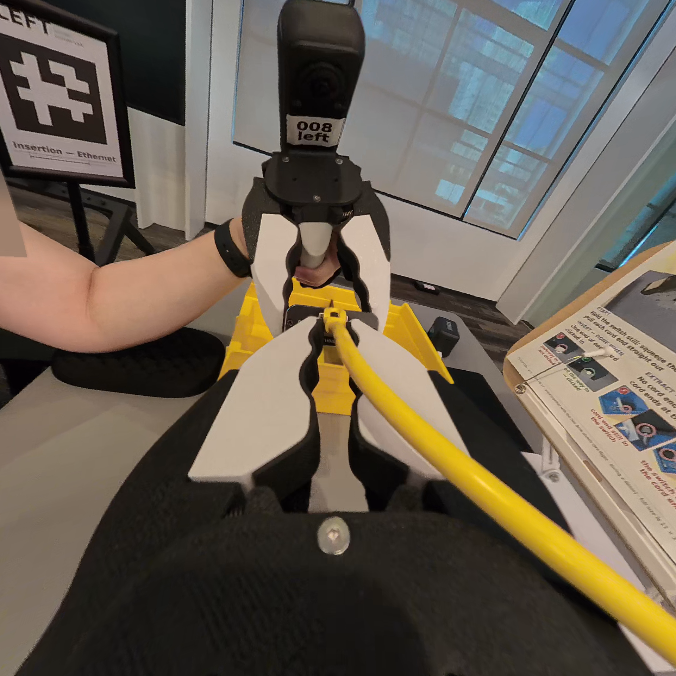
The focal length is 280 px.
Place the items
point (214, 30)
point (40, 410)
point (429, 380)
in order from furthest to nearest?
1. point (214, 30)
2. point (40, 410)
3. point (429, 380)

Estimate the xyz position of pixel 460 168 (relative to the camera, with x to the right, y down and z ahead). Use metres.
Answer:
(1.148, -1.591, 2.661)

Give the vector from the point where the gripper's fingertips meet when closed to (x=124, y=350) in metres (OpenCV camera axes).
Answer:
(-0.273, 0.023, 0.219)

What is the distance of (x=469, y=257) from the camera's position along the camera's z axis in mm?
3095

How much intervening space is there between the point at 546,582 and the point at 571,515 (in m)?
0.472

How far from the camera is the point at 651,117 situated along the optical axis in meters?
2.256

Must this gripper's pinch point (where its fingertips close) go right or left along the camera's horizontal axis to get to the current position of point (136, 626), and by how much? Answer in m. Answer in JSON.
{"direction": "left", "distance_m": 0.028}

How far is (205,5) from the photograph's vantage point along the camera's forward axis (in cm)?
183.9

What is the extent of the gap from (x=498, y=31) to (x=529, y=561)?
339.1 centimetres

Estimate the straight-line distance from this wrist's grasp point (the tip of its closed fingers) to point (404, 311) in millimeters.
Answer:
412

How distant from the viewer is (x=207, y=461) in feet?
0.219

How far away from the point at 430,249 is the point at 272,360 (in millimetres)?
3222

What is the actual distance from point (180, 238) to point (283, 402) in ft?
9.095

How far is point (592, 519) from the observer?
0.382m

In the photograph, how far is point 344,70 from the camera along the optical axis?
0.152 metres

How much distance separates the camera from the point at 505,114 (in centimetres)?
245.0

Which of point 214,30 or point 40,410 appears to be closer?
point 40,410

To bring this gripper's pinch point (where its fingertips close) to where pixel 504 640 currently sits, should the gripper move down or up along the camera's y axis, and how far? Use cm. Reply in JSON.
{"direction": "down", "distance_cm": 4.9}

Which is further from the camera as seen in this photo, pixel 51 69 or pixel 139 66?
pixel 139 66

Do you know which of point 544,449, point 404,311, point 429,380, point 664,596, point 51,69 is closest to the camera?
point 429,380

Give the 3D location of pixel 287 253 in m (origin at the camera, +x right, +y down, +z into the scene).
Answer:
(-0.034, -0.057, 0.190)

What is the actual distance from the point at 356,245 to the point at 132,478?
0.177 m

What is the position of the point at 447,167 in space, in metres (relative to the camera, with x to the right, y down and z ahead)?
(1.021, -1.593, 2.648)

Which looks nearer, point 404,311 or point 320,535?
point 320,535

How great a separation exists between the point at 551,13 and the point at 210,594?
11.832ft

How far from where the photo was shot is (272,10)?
2016 mm

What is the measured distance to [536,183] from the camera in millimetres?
2768
